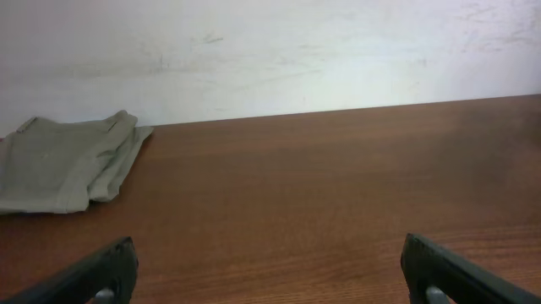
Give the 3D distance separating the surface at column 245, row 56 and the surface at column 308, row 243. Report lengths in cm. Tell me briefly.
Roughly 41 cm.
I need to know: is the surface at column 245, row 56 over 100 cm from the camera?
No
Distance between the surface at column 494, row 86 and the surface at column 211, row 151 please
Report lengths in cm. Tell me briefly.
Estimated: 69 cm.
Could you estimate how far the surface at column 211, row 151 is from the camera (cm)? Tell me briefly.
It's 51 cm away.
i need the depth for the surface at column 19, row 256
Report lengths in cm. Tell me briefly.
About 32 cm from the camera.
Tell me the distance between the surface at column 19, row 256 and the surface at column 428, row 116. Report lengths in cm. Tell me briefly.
Roughly 71 cm.
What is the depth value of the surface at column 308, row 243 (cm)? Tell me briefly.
Roughly 31 cm.
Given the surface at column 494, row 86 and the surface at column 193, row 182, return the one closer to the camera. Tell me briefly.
The surface at column 193, row 182, I think.
